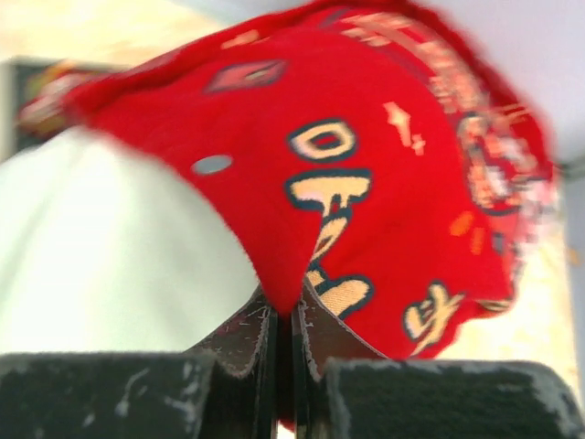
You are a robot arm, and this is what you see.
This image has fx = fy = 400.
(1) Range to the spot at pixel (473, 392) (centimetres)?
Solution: 3.1 centimeters.
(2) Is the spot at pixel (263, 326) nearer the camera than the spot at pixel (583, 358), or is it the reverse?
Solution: The spot at pixel (263, 326).
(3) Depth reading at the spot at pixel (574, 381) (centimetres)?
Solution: 55.0 centimeters.
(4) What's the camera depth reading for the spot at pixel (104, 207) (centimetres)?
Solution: 22.3 centimeters.
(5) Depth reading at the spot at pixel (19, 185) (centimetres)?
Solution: 23.7 centimeters.
